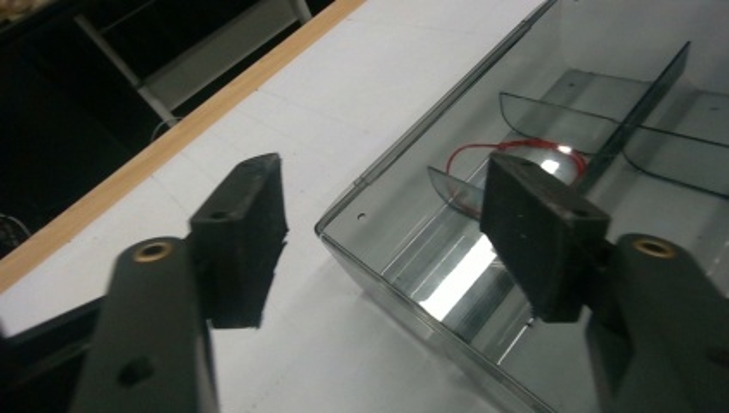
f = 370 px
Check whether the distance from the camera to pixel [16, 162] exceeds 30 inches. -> Yes
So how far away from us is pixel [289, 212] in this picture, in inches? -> 9.0
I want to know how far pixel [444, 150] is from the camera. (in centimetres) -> 18.2
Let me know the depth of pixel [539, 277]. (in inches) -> 3.2
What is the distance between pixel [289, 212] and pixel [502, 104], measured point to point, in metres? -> 0.136
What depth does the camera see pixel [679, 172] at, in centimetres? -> 15.9
